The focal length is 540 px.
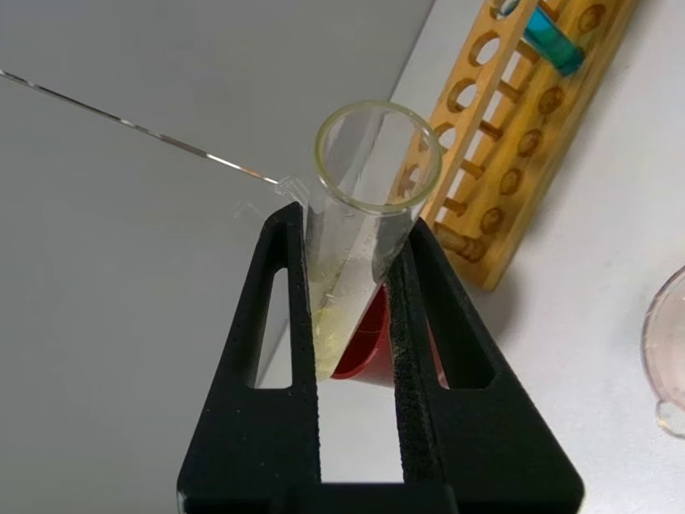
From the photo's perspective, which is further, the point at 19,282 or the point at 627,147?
the point at 19,282

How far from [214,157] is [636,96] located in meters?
0.33

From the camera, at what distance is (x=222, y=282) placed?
52.9 centimetres

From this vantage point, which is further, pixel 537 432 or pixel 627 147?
pixel 627 147

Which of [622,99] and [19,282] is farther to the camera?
[19,282]

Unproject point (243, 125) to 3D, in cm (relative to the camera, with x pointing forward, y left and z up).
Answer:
(48.2, 9.1, 12.0)

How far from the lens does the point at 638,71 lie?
1.137 feet

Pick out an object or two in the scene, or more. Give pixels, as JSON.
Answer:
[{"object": "tube", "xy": [365, 212]}]

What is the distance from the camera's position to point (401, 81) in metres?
0.54

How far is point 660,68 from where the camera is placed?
33.7cm

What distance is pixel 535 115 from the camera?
0.38 m

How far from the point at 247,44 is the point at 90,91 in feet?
0.45

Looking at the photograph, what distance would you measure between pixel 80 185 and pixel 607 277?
393 mm

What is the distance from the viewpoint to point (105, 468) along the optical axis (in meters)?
0.54

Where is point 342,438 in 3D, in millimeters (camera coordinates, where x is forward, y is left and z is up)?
(467, 1, -154)

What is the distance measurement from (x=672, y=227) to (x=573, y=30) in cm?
15.6

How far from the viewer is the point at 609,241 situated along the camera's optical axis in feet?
1.09

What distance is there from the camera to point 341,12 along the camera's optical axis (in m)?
0.49
